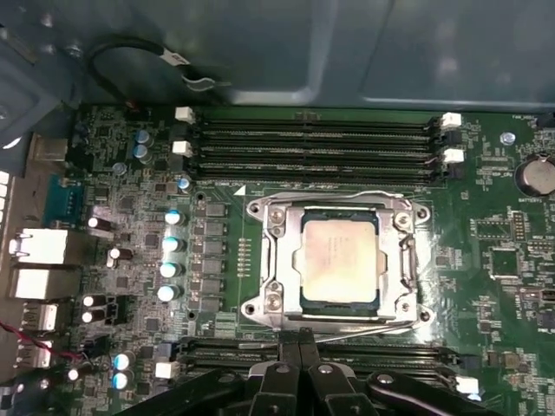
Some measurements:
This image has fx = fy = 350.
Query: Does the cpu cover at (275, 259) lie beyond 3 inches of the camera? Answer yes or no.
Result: yes
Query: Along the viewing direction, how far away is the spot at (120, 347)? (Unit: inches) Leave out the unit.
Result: 7.3
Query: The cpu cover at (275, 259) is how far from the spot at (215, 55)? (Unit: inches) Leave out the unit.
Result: 4.3
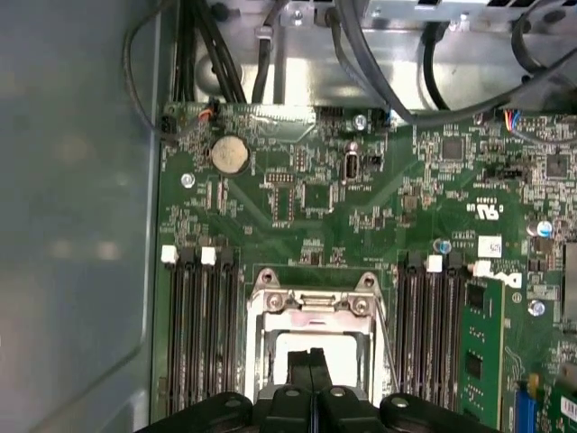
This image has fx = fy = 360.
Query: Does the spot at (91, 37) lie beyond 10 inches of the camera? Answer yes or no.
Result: no
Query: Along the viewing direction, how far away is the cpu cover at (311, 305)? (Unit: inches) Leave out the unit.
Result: 7.5
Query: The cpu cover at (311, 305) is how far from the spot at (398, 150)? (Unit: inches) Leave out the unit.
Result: 3.8
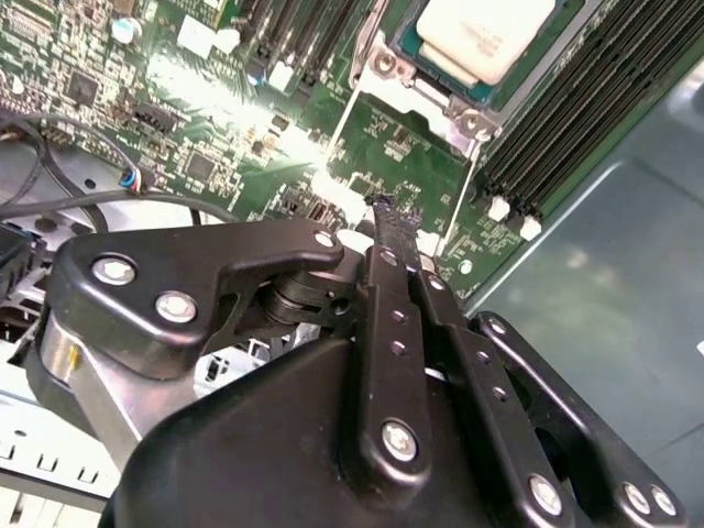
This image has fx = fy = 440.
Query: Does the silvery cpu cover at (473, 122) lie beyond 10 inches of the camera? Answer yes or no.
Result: no
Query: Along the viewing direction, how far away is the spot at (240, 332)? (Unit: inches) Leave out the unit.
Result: 4.0
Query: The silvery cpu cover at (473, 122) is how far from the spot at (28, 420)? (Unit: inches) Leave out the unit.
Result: 9.3
